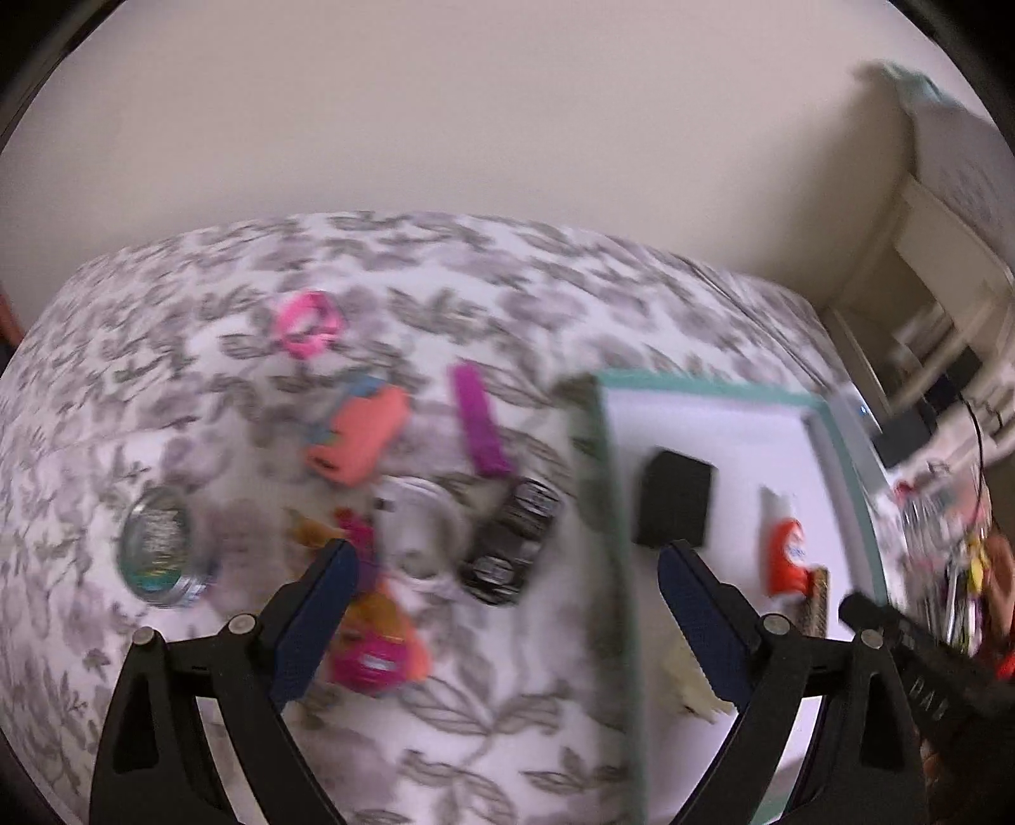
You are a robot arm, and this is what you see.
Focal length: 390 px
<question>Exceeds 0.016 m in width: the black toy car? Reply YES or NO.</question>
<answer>YES</answer>
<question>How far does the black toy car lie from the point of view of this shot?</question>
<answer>Roughly 0.170 m</answer>
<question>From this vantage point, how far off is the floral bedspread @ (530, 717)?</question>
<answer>Roughly 0.157 m</answer>
